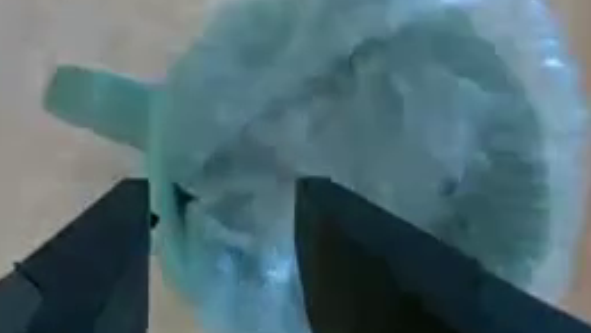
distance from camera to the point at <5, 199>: 242 mm
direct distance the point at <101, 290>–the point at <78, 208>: 184 mm
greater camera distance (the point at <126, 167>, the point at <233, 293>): The point at <126, 167>
